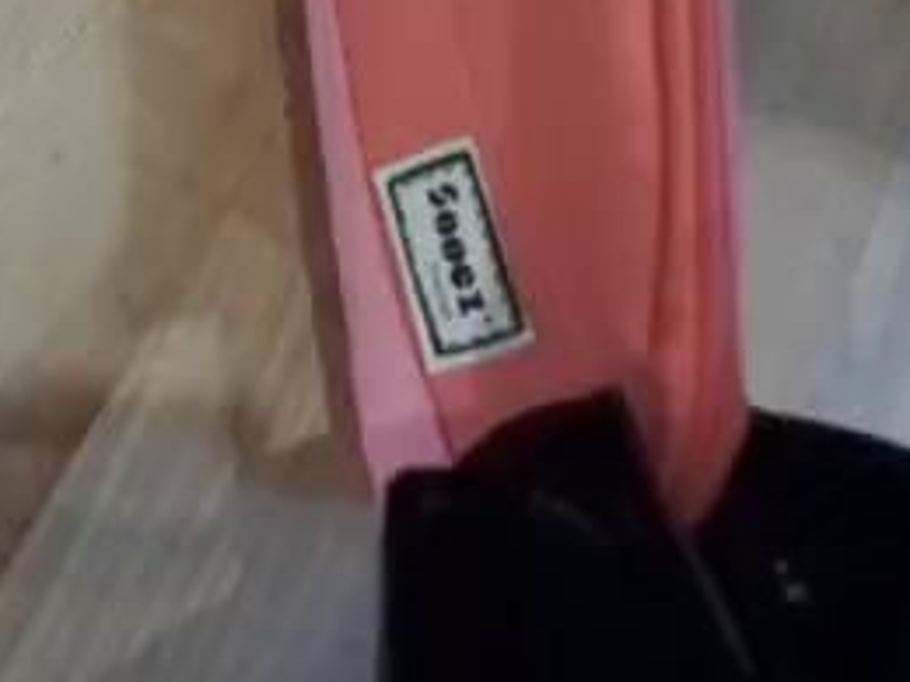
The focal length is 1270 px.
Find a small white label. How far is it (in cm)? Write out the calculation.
Pixel: (474, 327)
Edge pixels: (418, 156), (481, 360)
Apparent size = √((481 − 418)² + (360 − 156)²) = 214 px
Physical size ≈ 3.4 cm
Depth = focal length × physical size ÷ apparent size = 1270 × 3.4 ÷ 214 = 20.2 cm
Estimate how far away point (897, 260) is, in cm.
30.8
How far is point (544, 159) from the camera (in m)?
0.191
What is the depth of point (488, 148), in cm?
19.8
